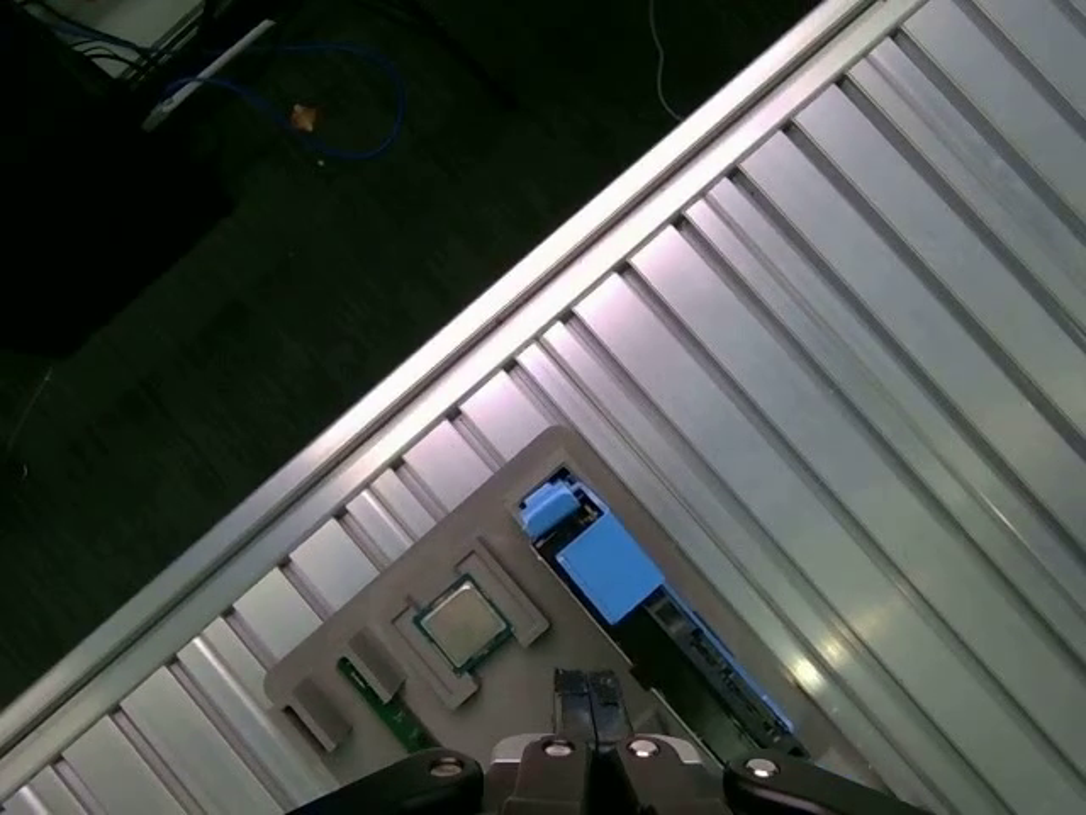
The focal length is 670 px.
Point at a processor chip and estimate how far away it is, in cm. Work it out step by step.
Pixel: (462, 620)
Edge pixels: (441, 598), (488, 653)
Size in the image = √((488 - 441)² + (653 - 598)²) = 72 px
Physical size ≈ 3.6 cm
Distance = focal length · physical size / size in the image = 670 · 3.6 / 72 = 33.5 cm
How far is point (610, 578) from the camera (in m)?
0.194
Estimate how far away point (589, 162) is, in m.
1.168
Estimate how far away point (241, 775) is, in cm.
34.7
